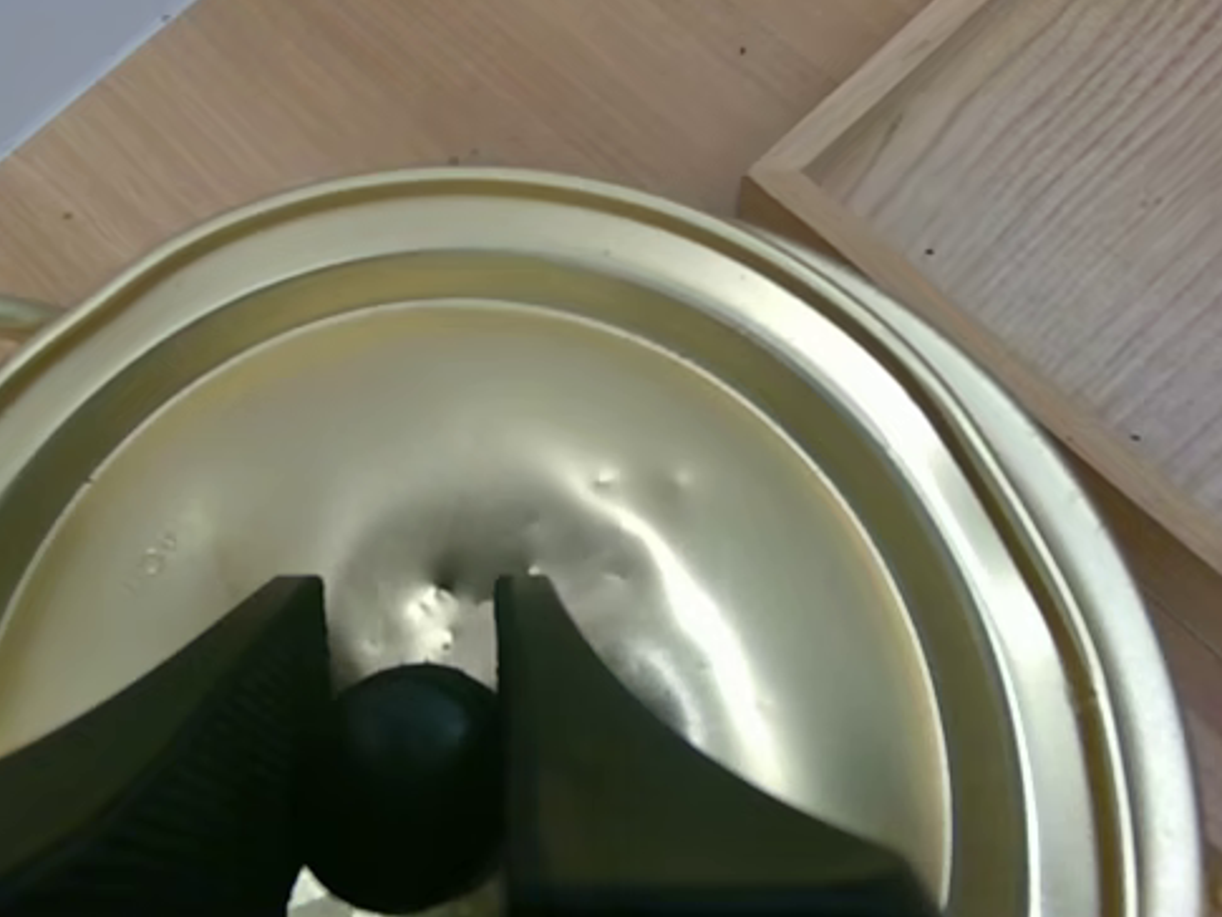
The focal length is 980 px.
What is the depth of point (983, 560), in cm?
12.8
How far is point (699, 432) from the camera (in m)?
0.139
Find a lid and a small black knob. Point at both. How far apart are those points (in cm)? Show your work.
Lid: pixel (411, 389), depth ≈ 14.4 cm
Small black knob: pixel (401, 804), depth ≈ 11.0 cm
Offset across the image ≈ 4.7 cm
Depth offset = 14.4 − 11.0 = 3.4 cm
Straight-line distance = √(offset across the image² + depth offset²) = √(4.7² + 3.4²) = 5.8 cm
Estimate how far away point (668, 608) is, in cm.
13.8
